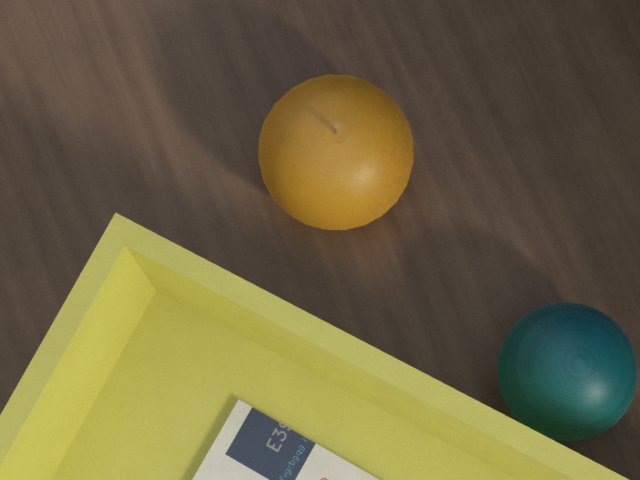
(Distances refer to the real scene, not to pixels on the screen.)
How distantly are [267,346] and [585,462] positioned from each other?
0.600 ft

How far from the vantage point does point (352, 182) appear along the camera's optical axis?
2.183 ft

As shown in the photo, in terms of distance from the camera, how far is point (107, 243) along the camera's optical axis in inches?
23.74

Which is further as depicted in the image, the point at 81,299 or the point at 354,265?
the point at 354,265

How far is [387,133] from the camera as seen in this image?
67.1cm

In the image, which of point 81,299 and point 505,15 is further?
point 505,15

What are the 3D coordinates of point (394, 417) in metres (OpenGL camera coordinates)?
(0.037, -0.089, -0.704)

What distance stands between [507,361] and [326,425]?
0.10 m

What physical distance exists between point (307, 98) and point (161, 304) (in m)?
0.13

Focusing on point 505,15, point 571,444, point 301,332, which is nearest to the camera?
point 301,332

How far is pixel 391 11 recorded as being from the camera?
2.465 ft

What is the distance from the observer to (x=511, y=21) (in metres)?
0.75

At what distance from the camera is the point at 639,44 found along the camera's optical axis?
29.43 inches

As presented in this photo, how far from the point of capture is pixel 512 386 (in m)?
0.66

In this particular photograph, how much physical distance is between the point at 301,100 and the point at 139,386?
16.6 cm

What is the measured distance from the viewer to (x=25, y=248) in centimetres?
72.5

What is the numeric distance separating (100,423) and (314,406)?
0.352ft

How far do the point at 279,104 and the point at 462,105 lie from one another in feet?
0.36

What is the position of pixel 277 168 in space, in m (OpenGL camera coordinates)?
(-0.020, 0.034, -0.675)

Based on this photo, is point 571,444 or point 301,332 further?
point 571,444

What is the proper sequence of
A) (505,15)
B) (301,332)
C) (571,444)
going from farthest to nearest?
(505,15)
(571,444)
(301,332)

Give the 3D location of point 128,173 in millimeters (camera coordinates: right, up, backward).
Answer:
(-100, 35, -733)

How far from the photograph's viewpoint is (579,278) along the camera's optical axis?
72.2 centimetres
